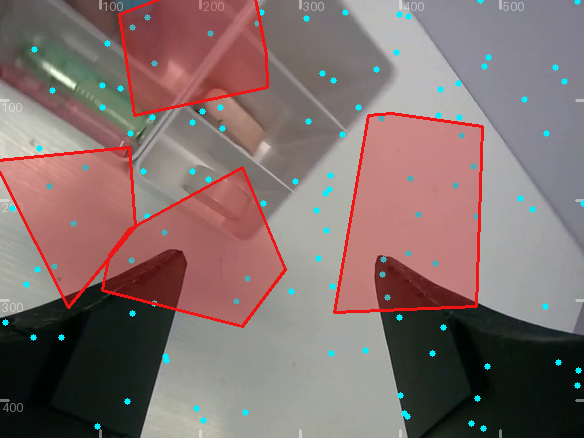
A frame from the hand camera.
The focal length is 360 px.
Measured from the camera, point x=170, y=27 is 236 mm away.
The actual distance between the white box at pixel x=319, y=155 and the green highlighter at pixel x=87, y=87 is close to 170 mm.
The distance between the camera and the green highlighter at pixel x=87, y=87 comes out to 249 mm.
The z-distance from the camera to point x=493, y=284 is 551 mm.
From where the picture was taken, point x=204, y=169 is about 281 mm away.
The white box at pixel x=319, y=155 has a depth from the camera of 250 mm.
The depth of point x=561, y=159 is 510 mm.
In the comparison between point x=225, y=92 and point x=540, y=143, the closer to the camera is point x=225, y=92.
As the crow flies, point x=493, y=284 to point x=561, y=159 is 206 mm.
